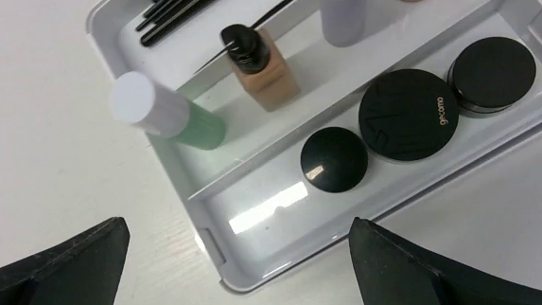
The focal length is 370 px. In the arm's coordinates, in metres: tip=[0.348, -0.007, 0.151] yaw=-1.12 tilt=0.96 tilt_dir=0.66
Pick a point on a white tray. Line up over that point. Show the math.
White tray: at (259, 220)
Where the gripper would land: (294, 213)
Gap right in the image: about -0.028 m
Gap up in the image: about -0.004 m
Image right, in the arm's axes = (cos(yaw), sin(yaw)) = (cos(-1.12), sin(-1.12)) = (0.436, -0.900)
Image up, in the arm's axes = (-sin(yaw), cos(yaw)) = (0.900, 0.436)
Move = gap right * image right + gap up * image up = -0.028 * (0.436, -0.900) + (-0.004) * (0.900, 0.436) = (-0.016, 0.023) m
Goal = tip + move = (0.348, -0.007) + (-0.016, 0.023) = (0.332, 0.016) m
Distance to move = sqrt((-0.016)^2 + 0.023^2) = 0.028 m
Lined up to begin with (within 0.02 m)? 0.028 >= 0.02, so no
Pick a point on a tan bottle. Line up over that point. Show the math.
Tan bottle: at (259, 65)
Where the gripper would land: (294, 213)
Gap right in the image: about -0.007 m
Gap up in the image: about 0.092 m
Image right, in the arm's axes = (cos(yaw), sin(yaw)) = (cos(-1.12), sin(-1.12)) = (0.436, -0.900)
Image up, in the arm's axes = (-sin(yaw), cos(yaw)) = (0.900, 0.436)
Move = gap right * image right + gap up * image up = -0.007 * (0.436, -0.900) + 0.092 * (0.900, 0.436) = (0.080, 0.046) m
Goal = tip + move = (0.348, -0.007) + (0.080, 0.046) = (0.428, 0.039) m
Distance to move = sqrt(0.080^2 + 0.046^2) = 0.092 m
Lined up to begin with (within 0.02 m)? 0.092 >= 0.02, so no
